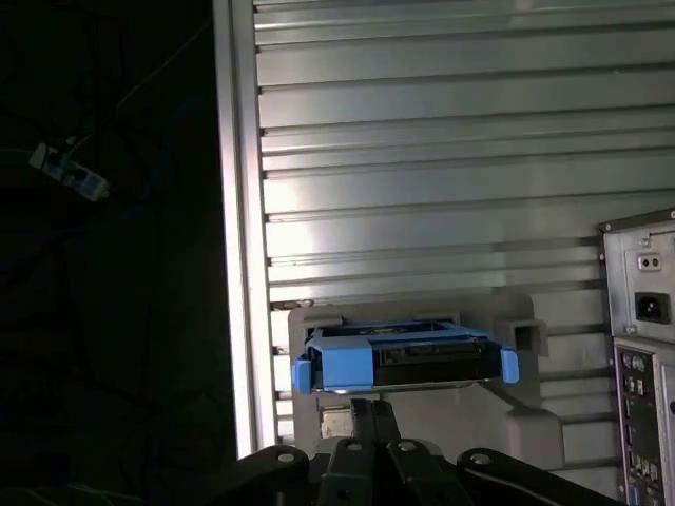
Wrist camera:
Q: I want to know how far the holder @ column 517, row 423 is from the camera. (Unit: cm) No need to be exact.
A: 23
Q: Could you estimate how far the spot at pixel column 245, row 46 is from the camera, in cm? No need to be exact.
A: 39
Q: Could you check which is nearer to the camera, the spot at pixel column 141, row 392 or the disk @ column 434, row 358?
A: disk @ column 434, row 358
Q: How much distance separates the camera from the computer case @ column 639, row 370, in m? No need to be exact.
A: 0.33
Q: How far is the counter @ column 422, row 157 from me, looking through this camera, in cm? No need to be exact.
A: 38
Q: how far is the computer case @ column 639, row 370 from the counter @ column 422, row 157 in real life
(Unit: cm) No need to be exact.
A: 25
